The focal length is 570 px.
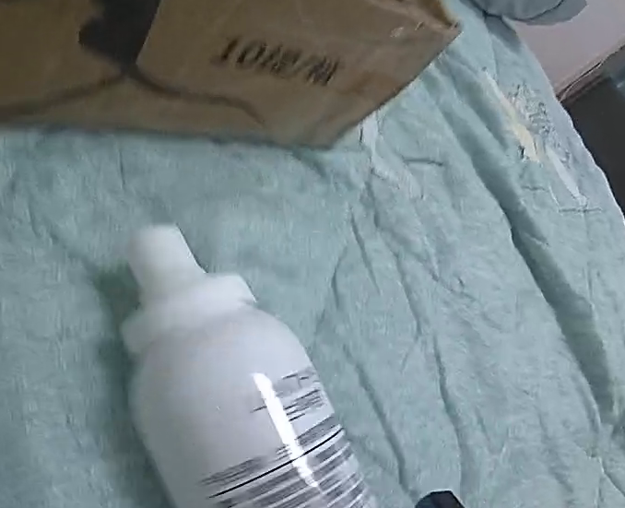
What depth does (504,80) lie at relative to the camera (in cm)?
44.8

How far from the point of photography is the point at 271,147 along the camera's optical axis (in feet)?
0.680

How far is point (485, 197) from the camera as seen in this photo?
0.299 m

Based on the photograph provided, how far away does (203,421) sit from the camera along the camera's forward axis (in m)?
0.109

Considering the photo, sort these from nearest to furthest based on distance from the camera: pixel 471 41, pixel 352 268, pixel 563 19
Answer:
pixel 352 268
pixel 471 41
pixel 563 19

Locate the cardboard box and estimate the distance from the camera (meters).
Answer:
[3,65], 0.120 meters

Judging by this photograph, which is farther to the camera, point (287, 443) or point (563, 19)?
point (563, 19)

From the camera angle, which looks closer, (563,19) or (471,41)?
(471,41)

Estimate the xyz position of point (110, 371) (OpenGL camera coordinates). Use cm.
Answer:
(-4.9, -2.8, -12.9)

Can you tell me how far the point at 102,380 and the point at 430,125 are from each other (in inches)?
8.87

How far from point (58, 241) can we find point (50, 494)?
0.216ft

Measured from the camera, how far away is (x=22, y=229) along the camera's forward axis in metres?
0.133

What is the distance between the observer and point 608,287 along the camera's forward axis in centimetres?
39.1

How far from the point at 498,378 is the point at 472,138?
14.5cm

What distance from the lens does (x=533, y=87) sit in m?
0.503

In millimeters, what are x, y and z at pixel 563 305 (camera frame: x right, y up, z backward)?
(146, -24, -304)

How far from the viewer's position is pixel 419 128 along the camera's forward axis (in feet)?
0.939

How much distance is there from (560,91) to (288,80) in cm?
247.4
